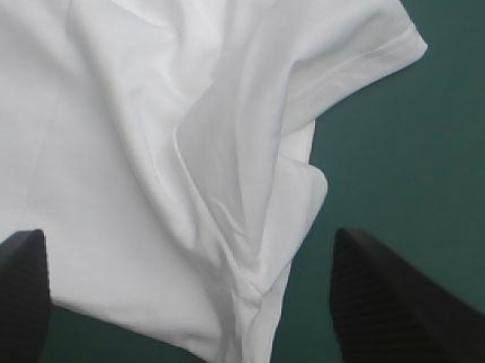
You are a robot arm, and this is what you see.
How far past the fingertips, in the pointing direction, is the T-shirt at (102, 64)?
0.20 m.
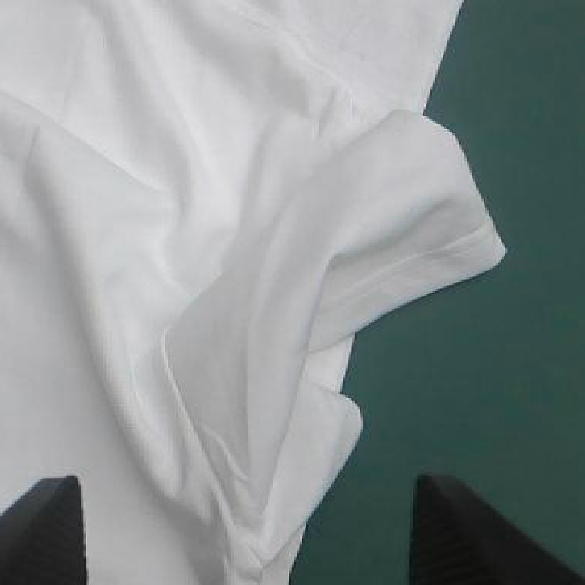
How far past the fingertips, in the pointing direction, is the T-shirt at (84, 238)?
0.19 m.
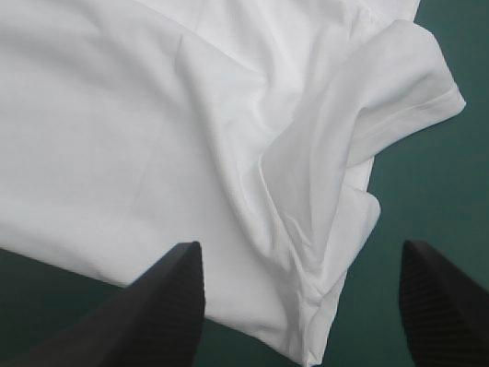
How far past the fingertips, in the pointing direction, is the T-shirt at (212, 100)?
0.19 m.
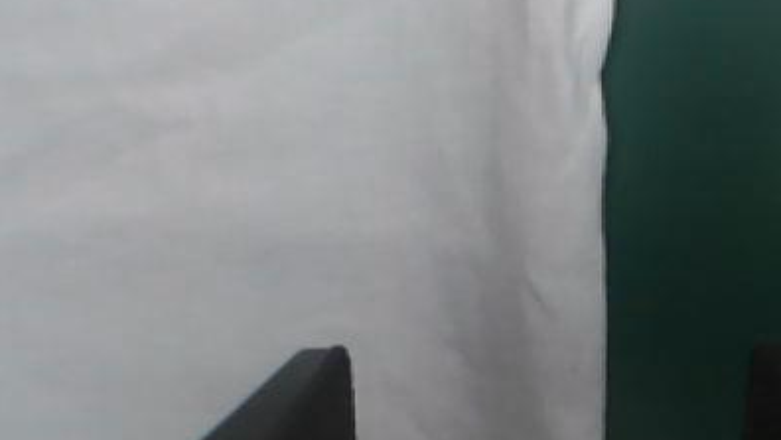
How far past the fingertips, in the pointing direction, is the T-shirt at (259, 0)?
0.07 m.
